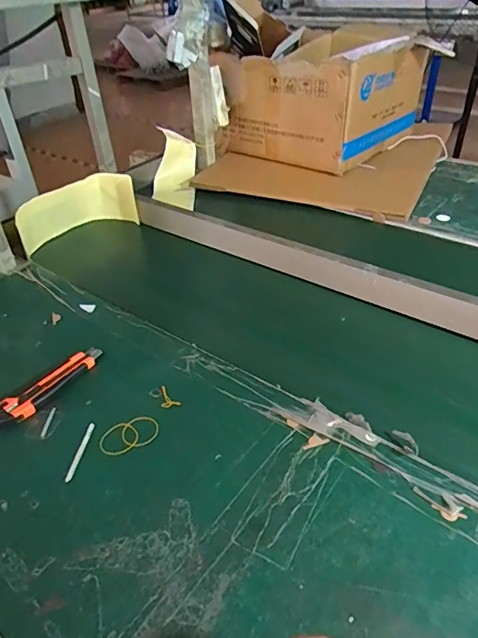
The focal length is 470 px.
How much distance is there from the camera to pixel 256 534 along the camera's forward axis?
452mm

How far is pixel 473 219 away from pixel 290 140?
0.49 m

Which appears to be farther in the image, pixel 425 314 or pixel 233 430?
pixel 425 314

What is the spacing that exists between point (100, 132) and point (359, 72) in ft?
1.87

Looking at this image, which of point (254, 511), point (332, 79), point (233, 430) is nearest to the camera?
point (254, 511)

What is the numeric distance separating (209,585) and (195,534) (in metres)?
0.05

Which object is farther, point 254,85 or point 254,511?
point 254,85

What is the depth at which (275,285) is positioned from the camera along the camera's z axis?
0.87 metres

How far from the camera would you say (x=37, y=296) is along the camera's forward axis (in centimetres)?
79.7

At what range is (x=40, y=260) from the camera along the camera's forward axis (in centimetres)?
99.6

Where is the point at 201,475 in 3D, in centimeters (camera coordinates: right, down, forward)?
(-4.1, 16.9, 50.6)

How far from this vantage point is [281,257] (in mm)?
827

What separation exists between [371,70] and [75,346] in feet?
2.89

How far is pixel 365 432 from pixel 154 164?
89.9cm

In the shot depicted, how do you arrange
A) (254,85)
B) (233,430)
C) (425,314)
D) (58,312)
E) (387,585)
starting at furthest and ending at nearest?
(254,85) → (58,312) → (425,314) → (233,430) → (387,585)

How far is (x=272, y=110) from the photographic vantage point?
3.843ft

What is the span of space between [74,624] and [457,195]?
3.482 ft

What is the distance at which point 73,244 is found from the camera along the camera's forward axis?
1.04 m

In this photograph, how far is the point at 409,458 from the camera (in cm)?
50.6

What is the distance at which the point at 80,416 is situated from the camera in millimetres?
581

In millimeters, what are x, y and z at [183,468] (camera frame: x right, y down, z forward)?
(-61, 164, 512)

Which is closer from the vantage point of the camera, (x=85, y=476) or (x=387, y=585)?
(x=387, y=585)

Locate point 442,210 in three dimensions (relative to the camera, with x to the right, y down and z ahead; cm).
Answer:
(43.4, -23.1, 99.7)
